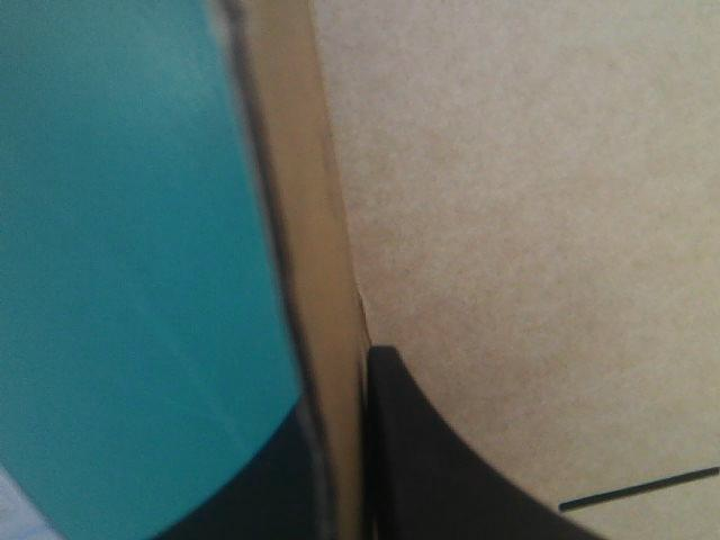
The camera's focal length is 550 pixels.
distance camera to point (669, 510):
23.4 cm.
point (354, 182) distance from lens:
24.4 cm.
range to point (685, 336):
21.4 cm.
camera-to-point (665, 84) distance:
19.4 cm.
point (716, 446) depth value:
22.1 cm.
